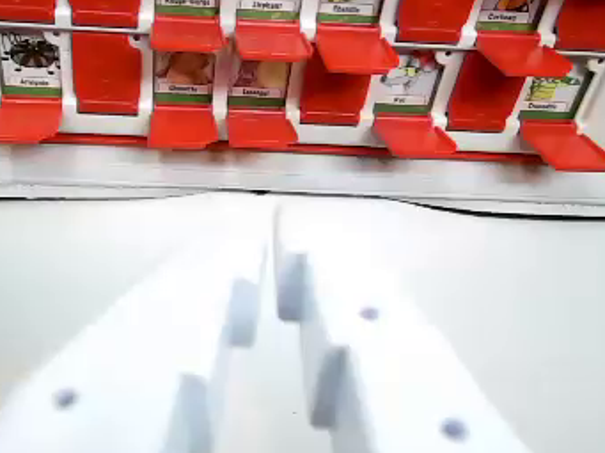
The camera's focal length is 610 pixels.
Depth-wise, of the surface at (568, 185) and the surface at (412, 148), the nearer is the surface at (412, 148).
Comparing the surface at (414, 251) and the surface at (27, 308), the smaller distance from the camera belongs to the surface at (27, 308).
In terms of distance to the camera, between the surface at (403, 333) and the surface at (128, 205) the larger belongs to the surface at (128, 205).
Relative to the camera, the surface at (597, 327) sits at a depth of 12.9 inches.
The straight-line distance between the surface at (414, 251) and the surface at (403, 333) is 9.3 inches.
